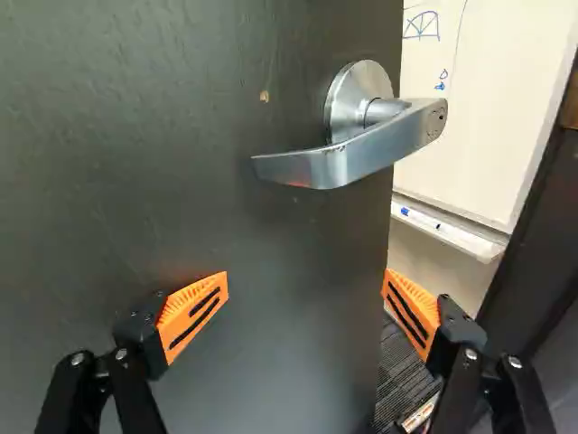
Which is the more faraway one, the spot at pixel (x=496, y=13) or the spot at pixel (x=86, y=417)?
spot at pixel (x=496, y=13)
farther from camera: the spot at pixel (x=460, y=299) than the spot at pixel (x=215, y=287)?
yes
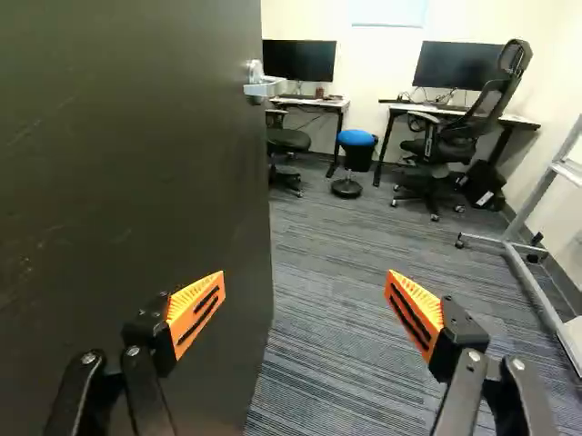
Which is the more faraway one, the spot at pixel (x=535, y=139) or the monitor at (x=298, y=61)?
monitor at (x=298, y=61)
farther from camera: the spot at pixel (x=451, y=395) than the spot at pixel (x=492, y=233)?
no
